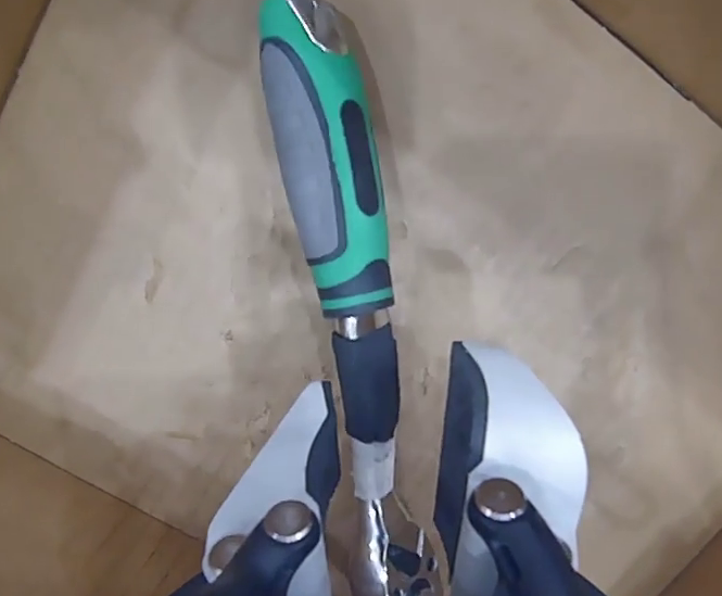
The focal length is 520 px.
How far from the camera would you say the ratchet wrench at (325, 144) is? Round it. -> 15 cm.
am i right that the spot at pixel (556, 498) is further from camera than the spot at pixel (330, 134) -> No.
Distance of the spot at pixel (696, 411) from camera < 40 cm? -> Yes.
The spot at pixel (377, 243) — depth? Round it. -> 16 cm.
Tell me if the spot at pixel (365, 493) is farther away than the spot at pixel (222, 480). -> No.
Find the distance between the spot at pixel (30, 100) and the camera. Round it. -> 18 cm.
How far are the spot at pixel (696, 411) and the spot at pixel (365, 493) from each other? Round it. -> 14 cm.
